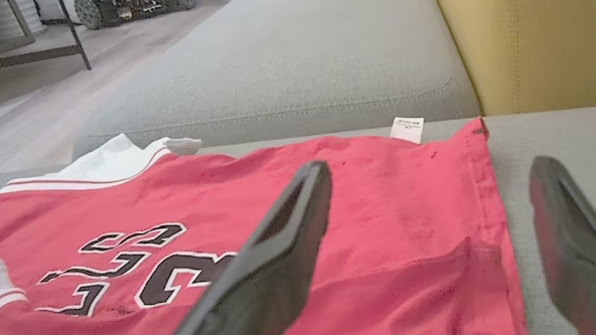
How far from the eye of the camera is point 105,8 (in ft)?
10.80

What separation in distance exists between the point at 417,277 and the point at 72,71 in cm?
250.2

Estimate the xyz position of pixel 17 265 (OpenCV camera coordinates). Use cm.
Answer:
(-17.7, 6.2, 37.5)

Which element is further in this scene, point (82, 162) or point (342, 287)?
point (82, 162)

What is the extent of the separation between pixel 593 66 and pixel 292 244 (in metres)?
0.54

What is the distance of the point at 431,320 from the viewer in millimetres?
217

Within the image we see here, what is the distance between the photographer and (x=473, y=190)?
0.31 meters

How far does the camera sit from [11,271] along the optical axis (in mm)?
369

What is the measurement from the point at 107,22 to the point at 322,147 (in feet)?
10.68

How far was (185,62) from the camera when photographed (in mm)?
833

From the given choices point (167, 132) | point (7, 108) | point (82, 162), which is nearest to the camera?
point (82, 162)

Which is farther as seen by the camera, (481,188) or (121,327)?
(481,188)

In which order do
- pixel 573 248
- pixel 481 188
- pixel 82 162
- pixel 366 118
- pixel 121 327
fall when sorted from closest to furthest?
1. pixel 573 248
2. pixel 121 327
3. pixel 481 188
4. pixel 82 162
5. pixel 366 118

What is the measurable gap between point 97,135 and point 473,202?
56.4 cm

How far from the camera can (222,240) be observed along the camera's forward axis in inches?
13.28

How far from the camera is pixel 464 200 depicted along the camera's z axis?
30.4cm

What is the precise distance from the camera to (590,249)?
2.89 inches

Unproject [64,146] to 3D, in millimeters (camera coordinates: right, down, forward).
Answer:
(-668, -67, 1662)

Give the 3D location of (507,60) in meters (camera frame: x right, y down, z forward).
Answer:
(0.246, -0.127, 0.549)

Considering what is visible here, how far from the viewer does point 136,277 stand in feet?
1.07

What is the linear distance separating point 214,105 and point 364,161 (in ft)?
1.22

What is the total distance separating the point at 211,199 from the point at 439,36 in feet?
1.84

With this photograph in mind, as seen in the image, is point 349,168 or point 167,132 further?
point 167,132
